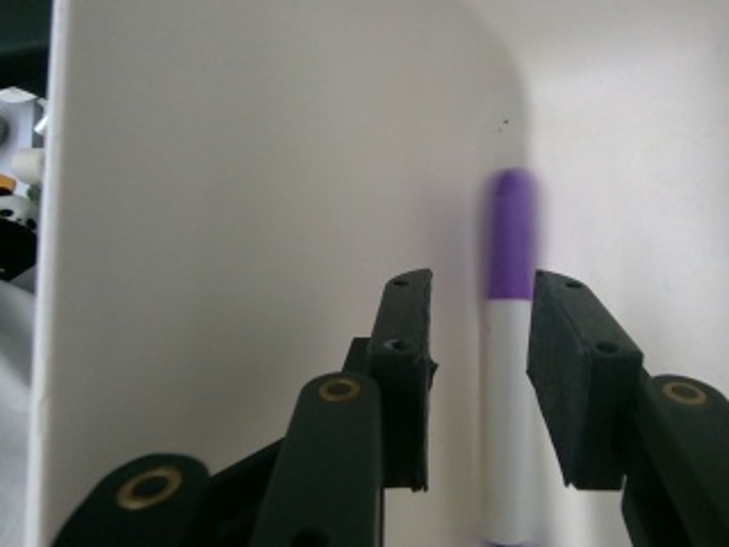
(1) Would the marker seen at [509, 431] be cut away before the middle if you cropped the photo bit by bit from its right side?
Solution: yes
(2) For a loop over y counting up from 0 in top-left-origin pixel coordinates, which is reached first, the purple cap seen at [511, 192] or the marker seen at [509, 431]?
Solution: the purple cap
